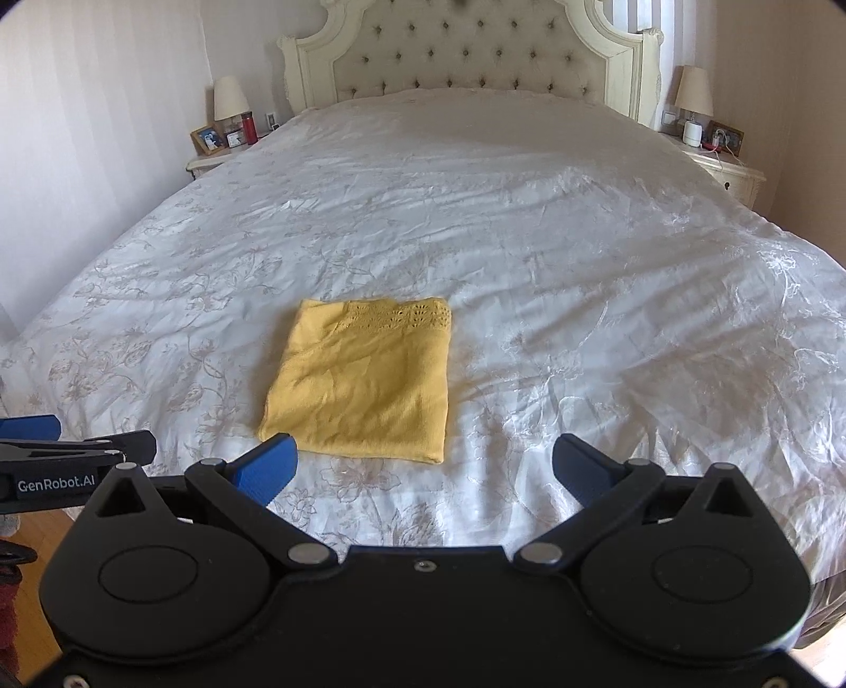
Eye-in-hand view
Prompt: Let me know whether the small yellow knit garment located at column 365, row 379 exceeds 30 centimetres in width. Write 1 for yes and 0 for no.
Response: 0

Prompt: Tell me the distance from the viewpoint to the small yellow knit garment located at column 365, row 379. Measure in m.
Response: 0.448 metres.

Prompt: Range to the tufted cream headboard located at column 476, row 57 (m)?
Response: 1.406 metres.

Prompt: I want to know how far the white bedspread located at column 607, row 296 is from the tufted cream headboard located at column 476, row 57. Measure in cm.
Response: 152.1 centimetres.

